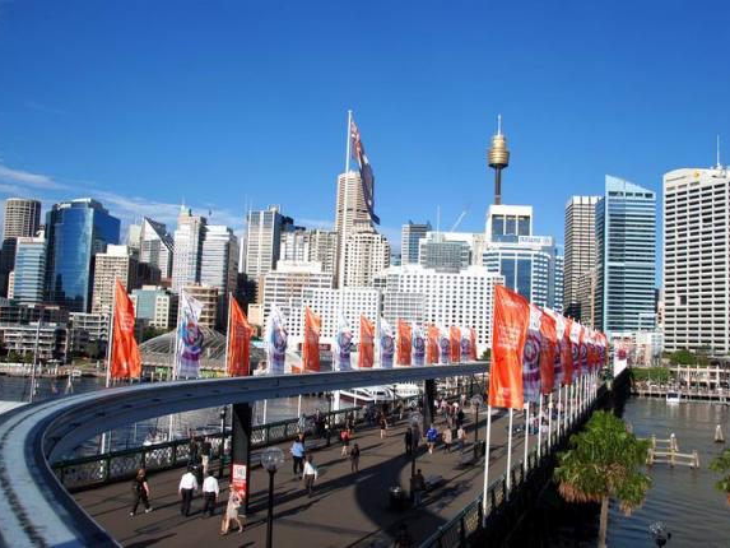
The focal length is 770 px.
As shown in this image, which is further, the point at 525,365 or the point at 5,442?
the point at 525,365

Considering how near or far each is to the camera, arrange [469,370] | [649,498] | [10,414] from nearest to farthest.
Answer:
[10,414] → [649,498] → [469,370]

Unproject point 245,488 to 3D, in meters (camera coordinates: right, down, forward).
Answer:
(-3.51, 6.30, 22.65)

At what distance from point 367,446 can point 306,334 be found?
27.0 feet

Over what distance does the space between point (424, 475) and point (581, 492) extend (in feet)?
19.8

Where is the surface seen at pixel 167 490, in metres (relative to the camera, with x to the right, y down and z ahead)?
(-6.42, 7.03, 25.17)

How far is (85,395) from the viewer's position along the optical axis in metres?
21.4

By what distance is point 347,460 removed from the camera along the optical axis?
33.5 metres

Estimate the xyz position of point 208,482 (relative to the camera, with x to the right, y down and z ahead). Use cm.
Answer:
(-450, 599, 2221)

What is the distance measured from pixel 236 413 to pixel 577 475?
43.7 feet

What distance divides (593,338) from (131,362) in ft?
140

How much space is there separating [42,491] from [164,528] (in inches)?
418

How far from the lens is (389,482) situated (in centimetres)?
2899

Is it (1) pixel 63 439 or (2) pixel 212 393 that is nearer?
(1) pixel 63 439

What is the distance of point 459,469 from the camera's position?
108ft

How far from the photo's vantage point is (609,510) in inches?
1772

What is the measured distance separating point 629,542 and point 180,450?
889 inches

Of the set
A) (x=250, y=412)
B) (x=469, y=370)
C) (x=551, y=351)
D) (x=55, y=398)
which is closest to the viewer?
(x=55, y=398)

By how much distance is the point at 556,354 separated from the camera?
108 feet

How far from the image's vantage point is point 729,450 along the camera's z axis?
34569 millimetres

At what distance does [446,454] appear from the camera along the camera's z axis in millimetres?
37424

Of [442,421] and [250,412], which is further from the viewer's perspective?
[442,421]

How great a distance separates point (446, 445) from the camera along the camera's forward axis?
38.4 metres
